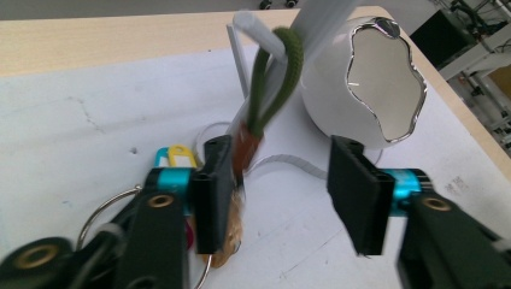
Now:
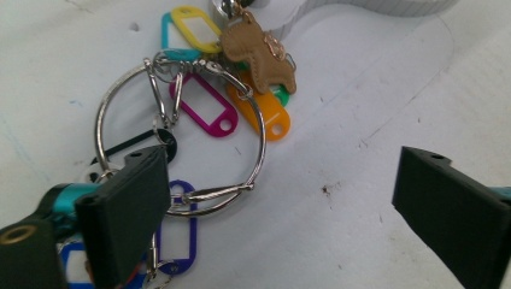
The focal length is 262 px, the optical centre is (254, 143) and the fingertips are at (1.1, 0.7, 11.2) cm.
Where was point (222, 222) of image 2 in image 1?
out of view
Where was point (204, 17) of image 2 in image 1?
[191, 157]
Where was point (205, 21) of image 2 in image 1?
[190, 160]
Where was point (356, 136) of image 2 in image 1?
[278, 268]
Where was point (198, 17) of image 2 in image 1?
[186, 156]
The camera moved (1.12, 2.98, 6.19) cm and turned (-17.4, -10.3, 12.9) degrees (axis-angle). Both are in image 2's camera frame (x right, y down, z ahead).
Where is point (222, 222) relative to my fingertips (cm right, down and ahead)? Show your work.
In image 1: out of view, so can't triangulate
Depth by eye ≈ 14.1 cm
Right of the camera = (x - centre x) * depth / focal length = (222 - 254) * 14.1 / 262 = -1.7 cm
Down from the camera = (y - centre y) * depth / focal length = (222 - 143) * 14.1 / 262 = 4.3 cm
From the fingertips = (right, down, depth) - fingertips = (-1.7, 4.3, 14.1) - (1.1, 0.7, 11.2) = (-2.8, 3.6, 2.9) cm
If I closed now, would that point be between the fingertips? no
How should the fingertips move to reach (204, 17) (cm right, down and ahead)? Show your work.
In image 1: (191, 157)
Lens distortion: small
Corrected for the turn = (191, 157) rotated by (17.4, 10.3, -12.9) degrees = (234, 86)
Parallax in y = 86 - 17 = 69 px
Pixels from centre = 86 - 143 = -57 px
Depth = (focal length * move down - pixels from centre * move ahead) / parallax = (262 * 2.98 - (-57) * 6.19) / 69 = (780.76 - (-352.83)) / 69 = 1133.59 / 69 = 16.4 cm
Right of the camera = (x - centre x) * depth / focal length = (204 - 254) * 16.4 / 262 = -3.1 cm
Down from the camera = (y - centre y) * depth / focal length = (17 - 143) * 16.4 / 262 = -7.9 cm
From the fingertips = (right, down, depth) - fingertips = (-3.1, -7.9, 16.4) - (1.1, 0.7, 11.2) = (-4.2, -8.6, 5.2) cm
If I closed now, would that point be between the fingertips? no
